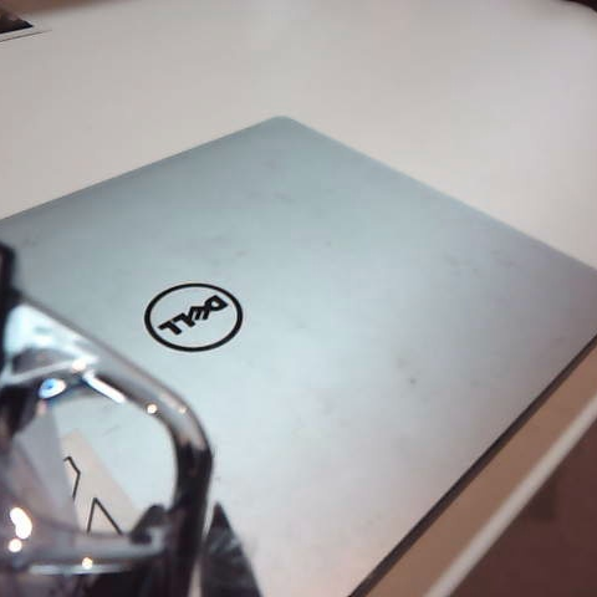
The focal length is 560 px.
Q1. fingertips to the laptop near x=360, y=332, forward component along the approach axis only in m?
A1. 0.130 m

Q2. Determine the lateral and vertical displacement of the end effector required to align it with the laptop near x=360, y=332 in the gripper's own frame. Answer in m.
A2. right 0.056 m, then down 0.044 m

